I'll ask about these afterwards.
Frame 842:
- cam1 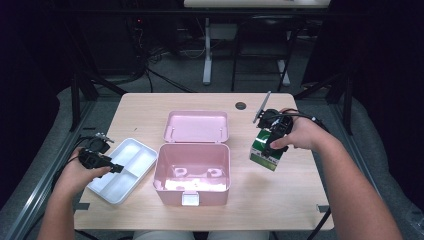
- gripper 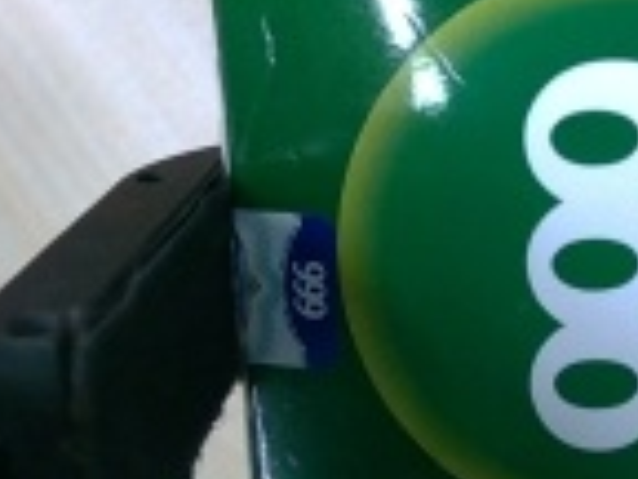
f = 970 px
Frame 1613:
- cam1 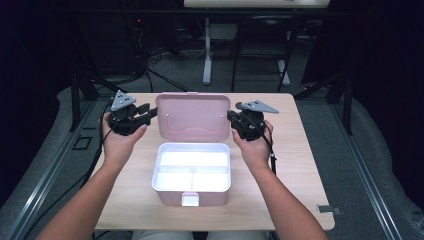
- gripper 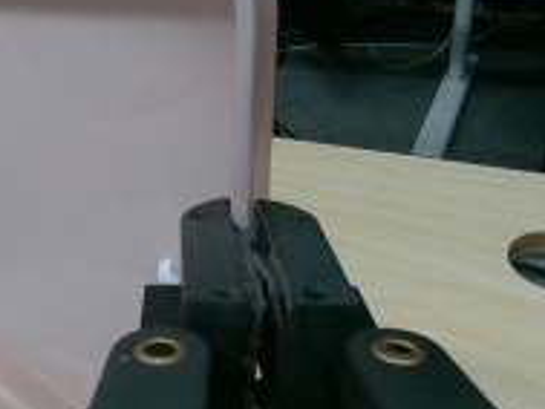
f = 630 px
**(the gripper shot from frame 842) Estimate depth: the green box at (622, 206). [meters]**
0.074

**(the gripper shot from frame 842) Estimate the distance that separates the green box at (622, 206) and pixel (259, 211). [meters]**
0.029

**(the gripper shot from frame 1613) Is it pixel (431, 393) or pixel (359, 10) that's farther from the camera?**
pixel (359, 10)

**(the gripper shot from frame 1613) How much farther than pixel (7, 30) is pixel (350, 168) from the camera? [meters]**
0.332

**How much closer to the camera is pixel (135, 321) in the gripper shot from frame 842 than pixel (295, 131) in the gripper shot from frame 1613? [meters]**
1.595

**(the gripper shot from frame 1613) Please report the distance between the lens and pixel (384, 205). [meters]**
0.444

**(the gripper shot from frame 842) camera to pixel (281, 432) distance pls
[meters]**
0.087

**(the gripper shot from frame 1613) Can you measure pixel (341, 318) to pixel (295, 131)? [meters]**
1.606

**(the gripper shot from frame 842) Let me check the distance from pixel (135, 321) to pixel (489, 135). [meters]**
0.029

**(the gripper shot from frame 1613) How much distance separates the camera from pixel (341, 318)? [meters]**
0.075

